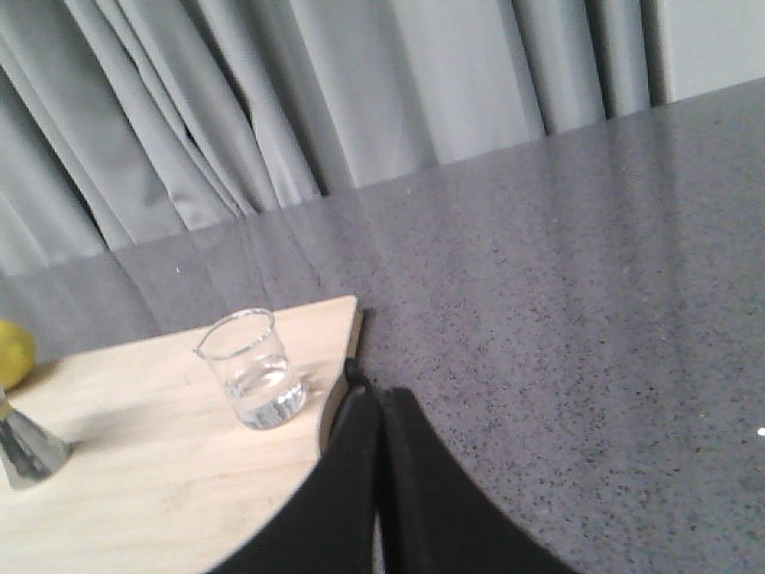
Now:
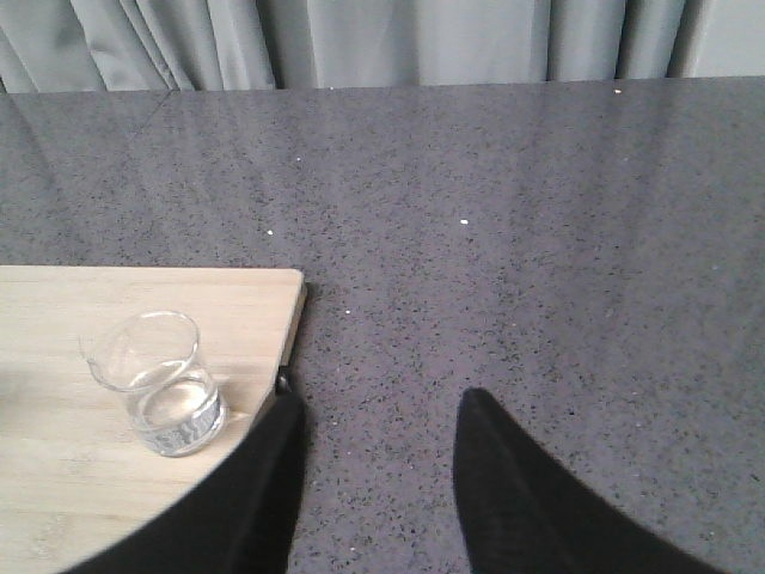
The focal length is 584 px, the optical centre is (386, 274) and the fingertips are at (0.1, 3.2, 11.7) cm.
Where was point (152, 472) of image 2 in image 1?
[253, 442]
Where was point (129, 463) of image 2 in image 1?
[234, 440]
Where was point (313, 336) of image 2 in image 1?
[373, 341]
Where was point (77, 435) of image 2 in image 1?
[189, 432]
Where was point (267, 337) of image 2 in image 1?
[333, 341]
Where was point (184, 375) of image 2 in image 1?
[272, 366]
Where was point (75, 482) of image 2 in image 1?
[192, 460]
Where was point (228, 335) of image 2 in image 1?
[302, 346]
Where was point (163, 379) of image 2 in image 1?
[256, 370]
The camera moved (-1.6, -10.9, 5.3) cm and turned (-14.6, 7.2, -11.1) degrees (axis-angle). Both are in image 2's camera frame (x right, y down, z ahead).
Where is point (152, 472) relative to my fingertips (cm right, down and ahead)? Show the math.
In image 1: (253, 442)
Lens distortion: small
Corrected for the turn = (253, 442) rotated by (14.6, -7.2, 11.1) degrees = (163, 257)
Disparity in y = 257 - 472 = -215 px
Pixels from centre = 257 - 274 = -17 px
Depth = (focal length * move down - pixels from centre * move ahead) / disparity = (584 * (-10.9) - (-17) * 5.3) / (-215) = (-6365.6 - (-90.1)) / (-215) = -6275.5 / (-215) = 29.2 cm
Right of the camera = (x - centre x) * depth / focal length = (152 - 386) * 29.2 / 584 = -11.7 cm
Down from the camera = (y - centre y) * depth / focal length = (472 - 274) * 29.2 / 584 = 9.9 cm
Offset = (right, down, depth) - fingertips = (-11.7, 9.9, 29.2) - (0.1, 3.2, 11.7) = (-11.8, 6.7, 17.5) cm
If I closed now, would that point be between the fingertips? no
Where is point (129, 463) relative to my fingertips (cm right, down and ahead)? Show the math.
In image 1: (234, 440)
Lens distortion: small
Corrected for the turn = (234, 440) rotated by (14.6, -7.2, 11.1) degrees = (144, 252)
Disparity in y = 252 - 463 = -211 px
Pixels from centre = 252 - 274 = -22 px
Depth = (focal length * move down - pixels from centre * move ahead) / disparity = (584 * (-10.9) - (-22) * 5.3) / (-211) = (-6365.6 - (-116.6)) / (-211) = -6249 / (-211) = 29.6 cm
Right of the camera = (x - centre x) * depth / focal length = (129 - 386) * 29.6 / 584 = -13.0 cm
Down from the camera = (y - centre y) * depth / focal length = (463 - 274) * 29.6 / 584 = 9.6 cm
Offset = (right, down, depth) - fingertips = (-13.0, 9.6, 29.6) - (0.1, 3.2, 11.7) = (-13.1, 6.4, 17.9) cm
If I closed now, would that point be between the fingertips? no
